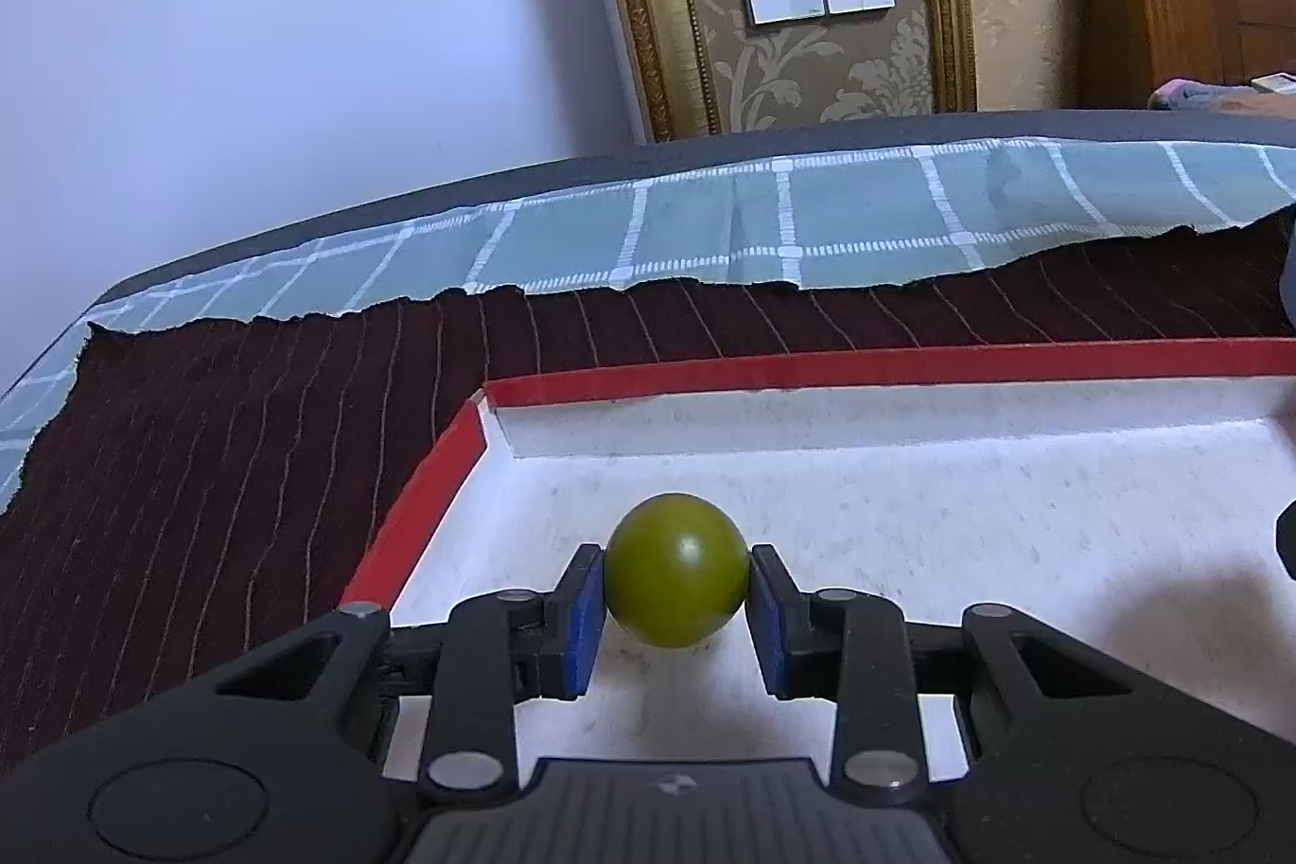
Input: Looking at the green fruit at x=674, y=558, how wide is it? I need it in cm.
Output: ~3.0 cm
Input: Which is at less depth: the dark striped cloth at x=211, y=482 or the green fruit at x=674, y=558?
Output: the green fruit
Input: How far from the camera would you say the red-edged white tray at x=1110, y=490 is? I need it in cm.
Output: ~19.2 cm
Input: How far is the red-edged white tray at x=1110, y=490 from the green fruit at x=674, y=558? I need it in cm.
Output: ~14.8 cm
